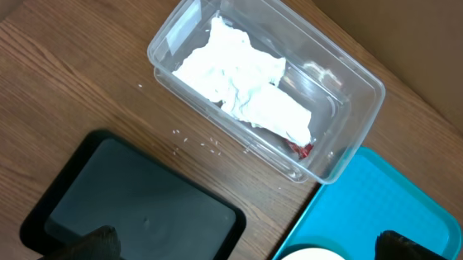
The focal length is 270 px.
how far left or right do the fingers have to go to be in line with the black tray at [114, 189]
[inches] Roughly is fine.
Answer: Should be 8 in to the left.
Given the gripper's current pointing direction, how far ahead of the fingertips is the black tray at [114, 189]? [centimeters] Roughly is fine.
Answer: 27 cm.
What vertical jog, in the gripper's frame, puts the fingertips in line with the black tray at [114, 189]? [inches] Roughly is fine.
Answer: The gripper should go 7 in down.
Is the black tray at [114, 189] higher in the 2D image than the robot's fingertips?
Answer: Yes.
